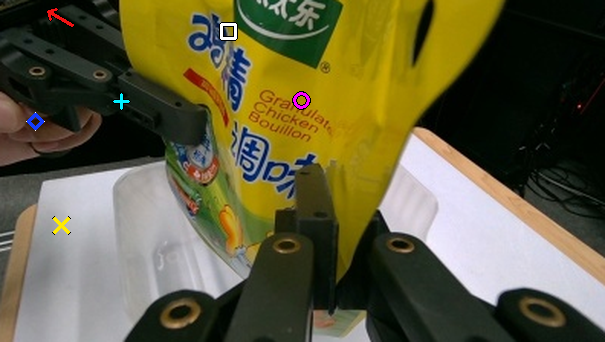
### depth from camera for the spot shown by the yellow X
approximately 32.4 cm

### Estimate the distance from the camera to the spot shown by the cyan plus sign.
approximately 14.8 cm

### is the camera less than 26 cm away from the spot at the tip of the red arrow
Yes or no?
yes

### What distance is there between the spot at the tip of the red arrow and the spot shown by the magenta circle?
approximately 15.1 cm

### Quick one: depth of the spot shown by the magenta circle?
approximately 10.3 cm

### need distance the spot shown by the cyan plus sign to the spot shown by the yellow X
approximately 25.0 cm

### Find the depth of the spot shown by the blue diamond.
approximately 17.7 cm

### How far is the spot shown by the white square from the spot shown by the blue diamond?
approximately 14.2 cm

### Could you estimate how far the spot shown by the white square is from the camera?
approximately 10.6 cm

